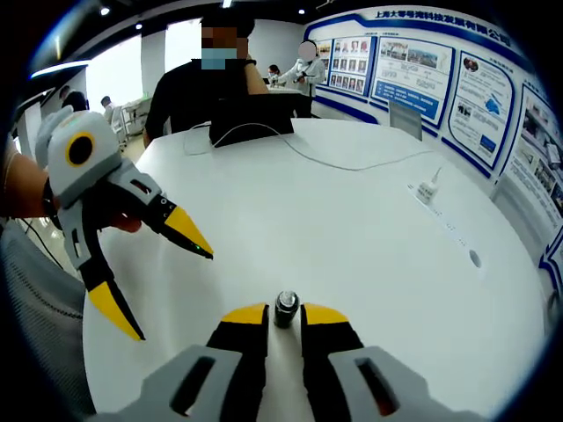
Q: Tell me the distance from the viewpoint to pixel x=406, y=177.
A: Along the camera's viewing axis, pixel x=406, y=177 is 36.7 cm out.
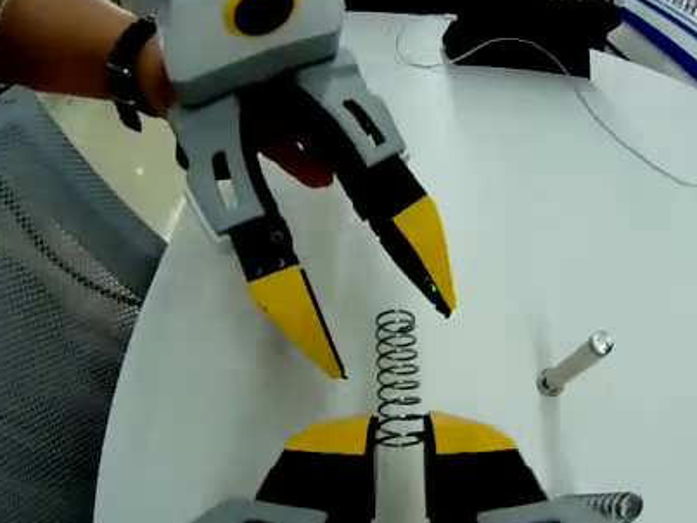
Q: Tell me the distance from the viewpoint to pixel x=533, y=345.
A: Along the camera's viewing axis, pixel x=533, y=345 is 18.9 cm out.
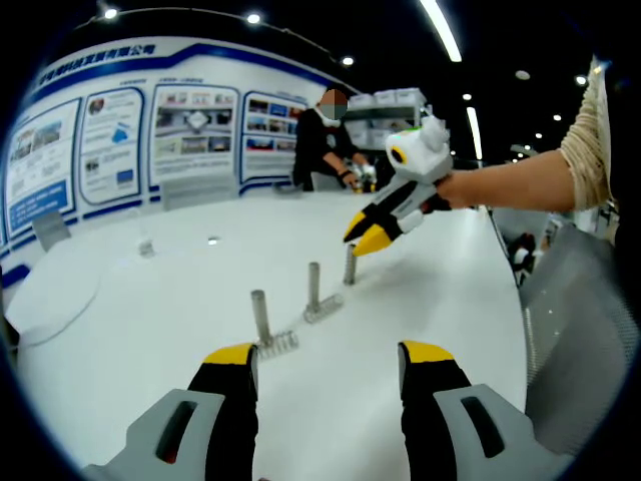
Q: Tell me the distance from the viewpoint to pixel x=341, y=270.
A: Along the camera's viewing axis, pixel x=341, y=270 is 34.6 cm out.
